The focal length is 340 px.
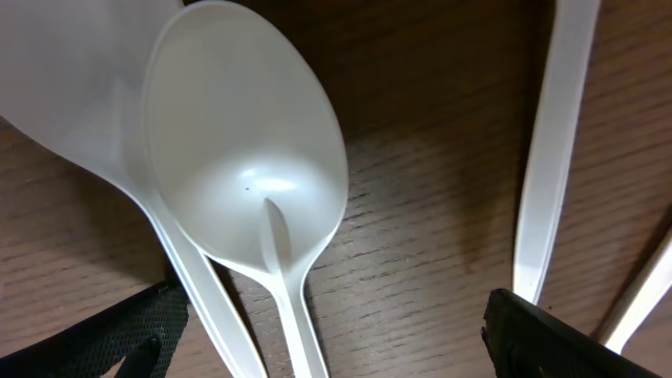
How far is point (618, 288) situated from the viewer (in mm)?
118

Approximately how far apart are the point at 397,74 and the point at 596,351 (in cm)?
6.4

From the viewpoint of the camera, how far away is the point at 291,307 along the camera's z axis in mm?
98

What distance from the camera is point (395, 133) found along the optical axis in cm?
7.9

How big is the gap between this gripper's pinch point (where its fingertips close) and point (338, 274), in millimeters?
11

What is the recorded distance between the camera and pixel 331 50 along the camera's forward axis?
0.222 feet

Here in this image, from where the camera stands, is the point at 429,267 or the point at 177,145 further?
the point at 429,267

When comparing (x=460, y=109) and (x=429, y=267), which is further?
(x=429, y=267)

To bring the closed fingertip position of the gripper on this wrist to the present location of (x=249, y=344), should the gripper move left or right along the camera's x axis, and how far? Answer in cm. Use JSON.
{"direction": "left", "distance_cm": 2.7}

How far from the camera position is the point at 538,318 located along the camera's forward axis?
7.3cm

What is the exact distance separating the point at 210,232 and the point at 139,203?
19mm

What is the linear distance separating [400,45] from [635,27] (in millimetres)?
51

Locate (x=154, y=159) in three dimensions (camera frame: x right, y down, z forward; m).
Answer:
(-0.037, -0.006, 0.070)

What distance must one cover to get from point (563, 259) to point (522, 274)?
1.4 centimetres

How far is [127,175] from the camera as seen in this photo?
77 mm

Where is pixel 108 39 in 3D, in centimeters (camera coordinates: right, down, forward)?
(-4.1, -2.7, 6.2)

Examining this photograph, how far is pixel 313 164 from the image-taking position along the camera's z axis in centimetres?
7.6

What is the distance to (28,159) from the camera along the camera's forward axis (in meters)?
0.072

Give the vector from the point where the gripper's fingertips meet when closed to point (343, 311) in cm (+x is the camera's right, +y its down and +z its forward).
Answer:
(0.4, 0.5, 1.3)

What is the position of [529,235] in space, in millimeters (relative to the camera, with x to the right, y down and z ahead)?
(57, 14, 98)

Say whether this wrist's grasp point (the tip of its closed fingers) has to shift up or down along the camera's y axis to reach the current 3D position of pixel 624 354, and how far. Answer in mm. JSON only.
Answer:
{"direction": "down", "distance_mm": 35}

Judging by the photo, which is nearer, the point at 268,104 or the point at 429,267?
the point at 268,104

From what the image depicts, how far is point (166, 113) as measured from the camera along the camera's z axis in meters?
0.068

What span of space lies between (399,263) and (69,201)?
86 millimetres
